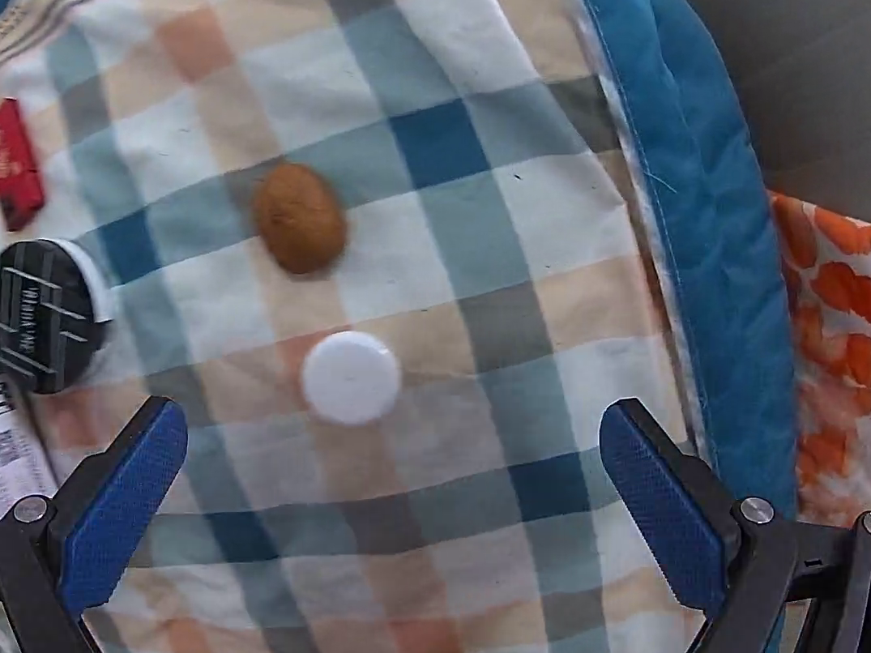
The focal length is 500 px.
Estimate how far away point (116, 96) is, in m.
0.198
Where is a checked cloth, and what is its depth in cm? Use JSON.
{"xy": [437, 114], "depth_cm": 18.3}
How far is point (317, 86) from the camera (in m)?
0.186
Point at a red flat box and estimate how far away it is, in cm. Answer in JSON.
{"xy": [13, 175], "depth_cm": 20.6}
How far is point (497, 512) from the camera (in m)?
0.189
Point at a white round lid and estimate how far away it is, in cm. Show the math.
Location: (352, 375)
Endpoints: (301, 378), (401, 378)
Size in the image = 401 - 301 = 100 px
Real size ≈ 3.7 cm
Depth = focal length * real size / size in the image = 500 * 3.7 / 100 = 18.5 cm
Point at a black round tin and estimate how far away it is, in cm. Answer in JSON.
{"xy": [45, 317], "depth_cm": 18.8}
